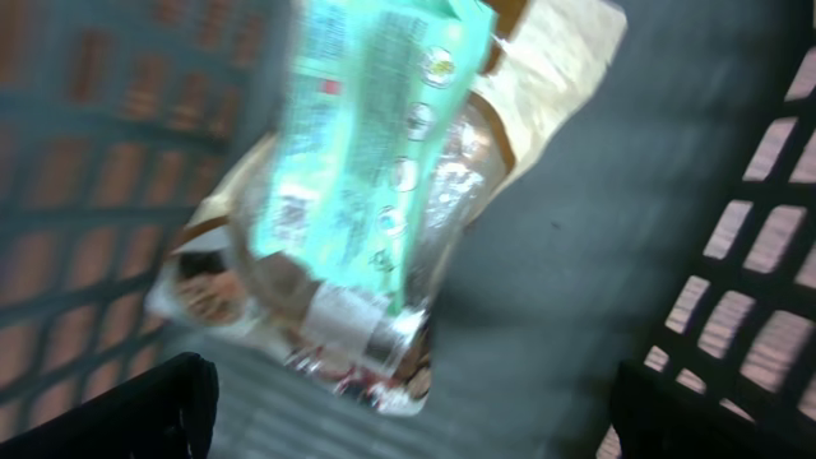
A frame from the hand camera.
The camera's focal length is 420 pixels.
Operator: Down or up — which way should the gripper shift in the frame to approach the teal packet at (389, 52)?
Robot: Up
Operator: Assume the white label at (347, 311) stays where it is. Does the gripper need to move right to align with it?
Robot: Nope
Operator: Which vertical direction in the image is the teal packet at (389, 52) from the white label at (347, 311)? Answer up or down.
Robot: Up
